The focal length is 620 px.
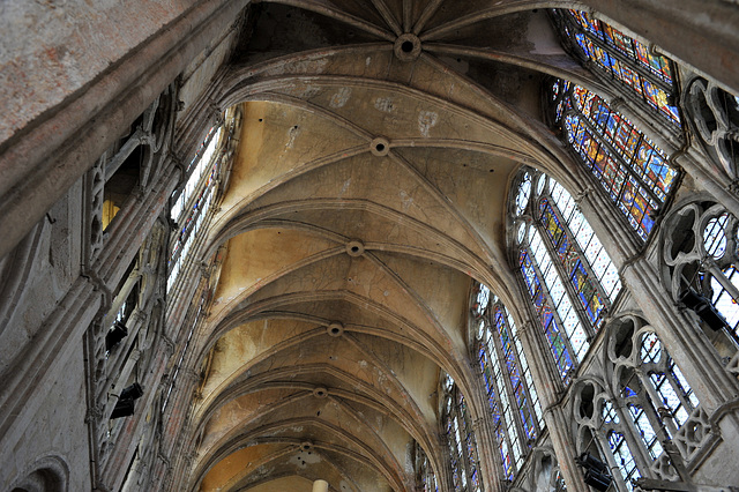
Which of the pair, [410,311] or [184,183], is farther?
[410,311]

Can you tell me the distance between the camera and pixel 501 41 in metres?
13.7

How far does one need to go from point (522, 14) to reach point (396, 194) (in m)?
5.64

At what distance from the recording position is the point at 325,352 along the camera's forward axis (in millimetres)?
21453

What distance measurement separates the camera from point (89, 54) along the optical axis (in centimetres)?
418

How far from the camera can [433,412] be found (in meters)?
20.3

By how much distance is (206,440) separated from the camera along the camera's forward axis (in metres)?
20.7

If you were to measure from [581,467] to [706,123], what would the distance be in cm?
574

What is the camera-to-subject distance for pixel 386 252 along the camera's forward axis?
18531 millimetres

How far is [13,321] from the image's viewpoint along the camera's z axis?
5.38 m

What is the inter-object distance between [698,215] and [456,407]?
11.5 m

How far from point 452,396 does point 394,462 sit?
15.4 feet

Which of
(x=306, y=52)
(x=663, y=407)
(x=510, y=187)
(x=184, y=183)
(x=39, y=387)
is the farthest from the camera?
(x=510, y=187)

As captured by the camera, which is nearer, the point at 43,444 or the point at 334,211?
the point at 43,444

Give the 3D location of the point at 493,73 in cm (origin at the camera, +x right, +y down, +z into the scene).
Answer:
(289, -402, 1435)

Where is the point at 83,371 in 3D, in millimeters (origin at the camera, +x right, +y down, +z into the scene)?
(-3346, 1467, 7207)

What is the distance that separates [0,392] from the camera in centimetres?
511

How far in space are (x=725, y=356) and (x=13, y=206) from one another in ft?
25.9

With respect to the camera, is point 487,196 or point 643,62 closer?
point 643,62

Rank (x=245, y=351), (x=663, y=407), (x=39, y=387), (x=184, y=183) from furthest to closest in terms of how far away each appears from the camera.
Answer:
(x=245, y=351), (x=184, y=183), (x=663, y=407), (x=39, y=387)

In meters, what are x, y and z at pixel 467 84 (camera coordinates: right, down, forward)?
(2.20, -3.63, 13.88)

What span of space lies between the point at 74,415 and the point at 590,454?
7.88m

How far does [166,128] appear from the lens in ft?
30.0
